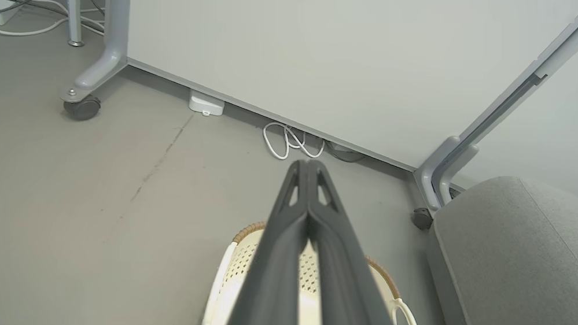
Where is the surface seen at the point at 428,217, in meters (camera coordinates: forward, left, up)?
(0.815, -0.417, -0.165)

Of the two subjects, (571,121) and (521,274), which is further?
(571,121)

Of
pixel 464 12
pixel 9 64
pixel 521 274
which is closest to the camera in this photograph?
pixel 521 274

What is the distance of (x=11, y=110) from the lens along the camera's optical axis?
1.967ft

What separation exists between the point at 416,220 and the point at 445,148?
0.243 meters

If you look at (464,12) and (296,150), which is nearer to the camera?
(464,12)

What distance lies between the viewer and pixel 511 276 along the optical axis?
45.6cm

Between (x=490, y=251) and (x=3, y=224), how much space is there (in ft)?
2.754

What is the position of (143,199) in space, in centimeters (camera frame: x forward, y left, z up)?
(57.9, 28.2, -7.3)

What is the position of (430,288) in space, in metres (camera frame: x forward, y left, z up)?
(0.695, -0.358, -0.321)

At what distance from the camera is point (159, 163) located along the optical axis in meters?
0.650

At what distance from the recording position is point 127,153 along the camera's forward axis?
63.5 centimetres

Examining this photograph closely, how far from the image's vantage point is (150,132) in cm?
69.9

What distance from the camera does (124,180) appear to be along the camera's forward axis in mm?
591

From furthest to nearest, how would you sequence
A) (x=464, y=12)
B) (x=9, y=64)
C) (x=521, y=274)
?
(x=9, y=64) > (x=464, y=12) > (x=521, y=274)

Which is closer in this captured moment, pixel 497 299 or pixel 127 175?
pixel 497 299

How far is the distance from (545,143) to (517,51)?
361mm

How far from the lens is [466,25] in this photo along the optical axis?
0.600m

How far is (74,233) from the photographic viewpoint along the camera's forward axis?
49.3 centimetres

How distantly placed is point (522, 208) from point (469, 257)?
142mm

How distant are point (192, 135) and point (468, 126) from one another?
781 millimetres

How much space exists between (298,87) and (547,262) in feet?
2.077

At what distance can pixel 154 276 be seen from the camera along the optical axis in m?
0.496
